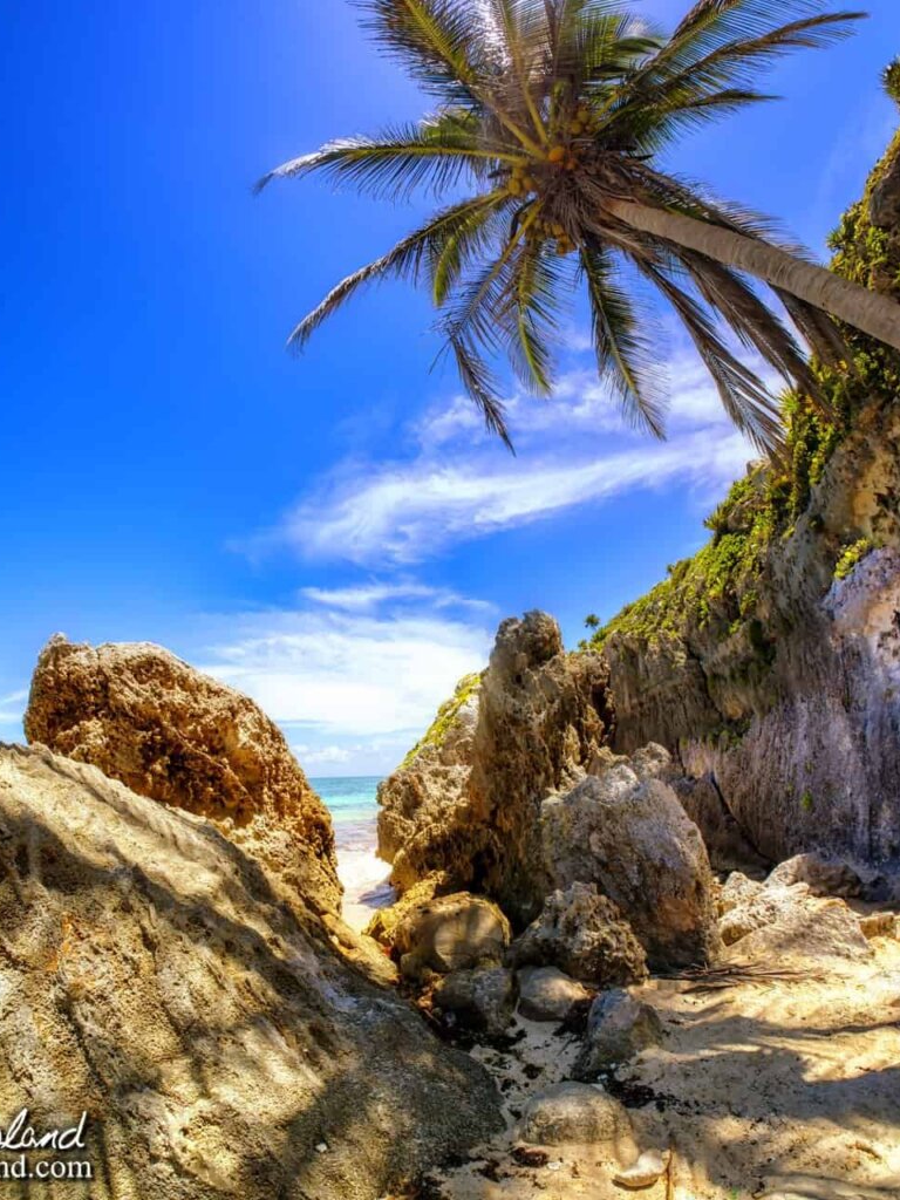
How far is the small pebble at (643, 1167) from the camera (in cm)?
303.5
